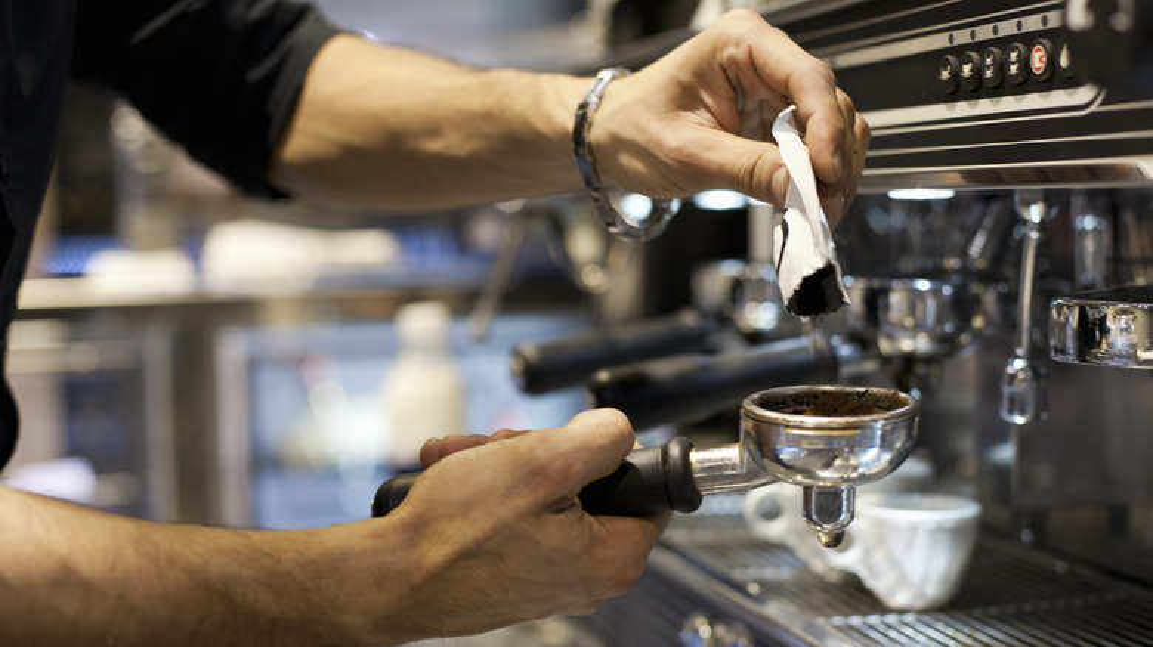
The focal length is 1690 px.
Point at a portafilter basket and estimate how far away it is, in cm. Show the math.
Location: (763, 455)
Edges: (373, 513), (914, 433)
Apparent size = √((914 - 373)² + (513 - 433)²) = 547 px
Real size ≈ 20.8 cm
Distance = focal length × real size / apparent size = 1690 × 20.8 / 547 = 64.3 cm
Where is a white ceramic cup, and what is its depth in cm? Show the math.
Location: (797, 533)
Edges: (754, 535), (932, 477)
Apparent size = √((932 - 754)² + (535 - 477)²) = 187 px
Real size ≈ 10.0 cm
Distance = focal length × real size / apparent size = 1690 × 10.0 / 187 = 90.4 cm
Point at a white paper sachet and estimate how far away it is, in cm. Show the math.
Location: (804, 234)
Edges: (787, 108), (815, 315)
Apparent size = √((815 - 787)² + (315 - 108)²) = 209 px
Real size ≈ 7.8 cm
Distance = focal length × real size / apparent size = 1690 × 7.8 / 209 = 63.1 cm
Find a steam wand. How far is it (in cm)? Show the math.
Location: (1022, 364)
Edges: (1022, 423), (1034, 189)
Apparent size = √((1034 - 1022)² + (423 - 189)²) = 234 px
Real size ≈ 10.5 cm
Distance = focal length × real size / apparent size = 1690 × 10.5 / 234 = 75.8 cm
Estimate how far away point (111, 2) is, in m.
0.979
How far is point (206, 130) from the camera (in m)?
1.014
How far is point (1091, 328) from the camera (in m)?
0.662
